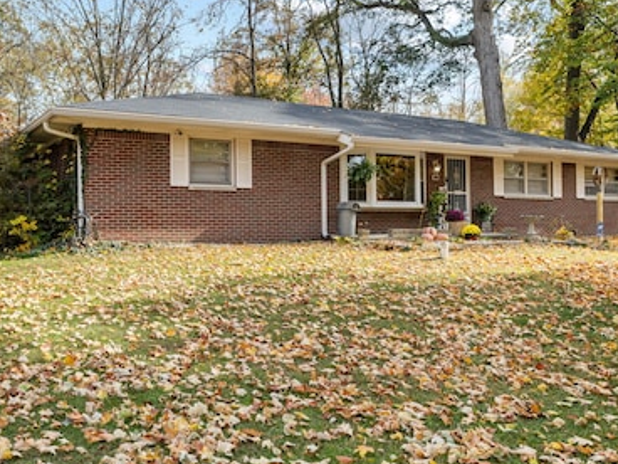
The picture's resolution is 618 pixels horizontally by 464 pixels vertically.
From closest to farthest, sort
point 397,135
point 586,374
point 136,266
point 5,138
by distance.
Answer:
point 586,374, point 136,266, point 5,138, point 397,135

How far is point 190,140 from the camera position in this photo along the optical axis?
12062 mm

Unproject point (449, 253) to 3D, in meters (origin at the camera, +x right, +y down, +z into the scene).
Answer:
(2.69, 0.40, 11.41)

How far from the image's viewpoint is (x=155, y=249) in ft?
36.1

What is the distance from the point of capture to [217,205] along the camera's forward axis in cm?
1233

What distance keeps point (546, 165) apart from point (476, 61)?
30.6 feet

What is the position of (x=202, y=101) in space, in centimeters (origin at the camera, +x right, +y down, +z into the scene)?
(-250, -304, 1357)

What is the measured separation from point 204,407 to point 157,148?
846 centimetres

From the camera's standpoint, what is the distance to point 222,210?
40.7 feet

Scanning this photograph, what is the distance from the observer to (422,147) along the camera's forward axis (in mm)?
14369

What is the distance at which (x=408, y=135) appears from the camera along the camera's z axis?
14.7m

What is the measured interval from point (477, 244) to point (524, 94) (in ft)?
67.0

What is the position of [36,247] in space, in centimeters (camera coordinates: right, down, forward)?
(-534, 31, 1122)

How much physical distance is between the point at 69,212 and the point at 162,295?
5.41 metres

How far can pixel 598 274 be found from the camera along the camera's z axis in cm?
895

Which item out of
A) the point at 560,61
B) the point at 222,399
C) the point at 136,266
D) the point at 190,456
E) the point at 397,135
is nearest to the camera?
the point at 190,456

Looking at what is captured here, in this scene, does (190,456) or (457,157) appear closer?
(190,456)

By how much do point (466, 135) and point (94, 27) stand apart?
53.2 ft

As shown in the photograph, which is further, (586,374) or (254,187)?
(254,187)

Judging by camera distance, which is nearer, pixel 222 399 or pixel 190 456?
pixel 190 456

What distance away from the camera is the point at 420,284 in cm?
807

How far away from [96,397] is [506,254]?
9.06m

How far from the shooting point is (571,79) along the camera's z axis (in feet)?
83.6
